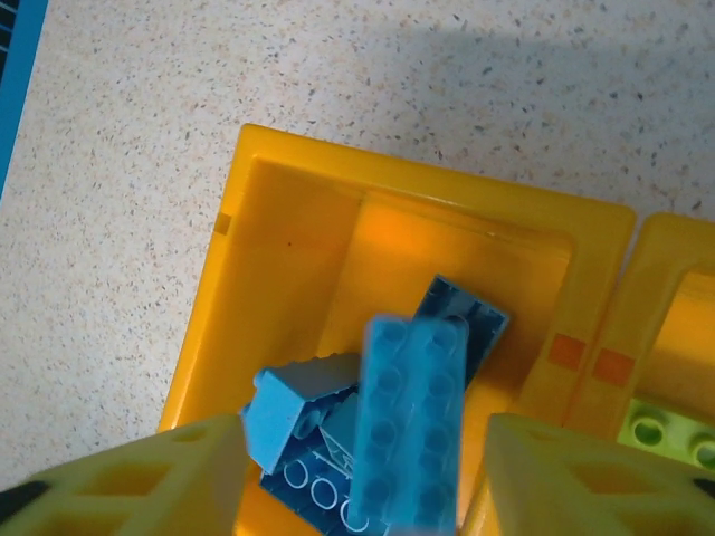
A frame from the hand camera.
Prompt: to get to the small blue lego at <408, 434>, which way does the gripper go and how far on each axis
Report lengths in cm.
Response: Move the gripper 1.2 centimeters to the right, 2.4 centimeters down and 2.2 centimeters forward.

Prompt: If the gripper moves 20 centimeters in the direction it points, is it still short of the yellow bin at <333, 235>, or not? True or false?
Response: false

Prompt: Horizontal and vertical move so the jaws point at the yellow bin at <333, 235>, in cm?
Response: 1.3 centimeters to the left and 0.1 centimeters up, then it's aligned.

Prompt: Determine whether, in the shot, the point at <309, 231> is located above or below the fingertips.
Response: In the shot, the point at <309, 231> is above the fingertips.

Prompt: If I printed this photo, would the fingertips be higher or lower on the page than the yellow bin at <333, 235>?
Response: The fingertips are lower in the photo.

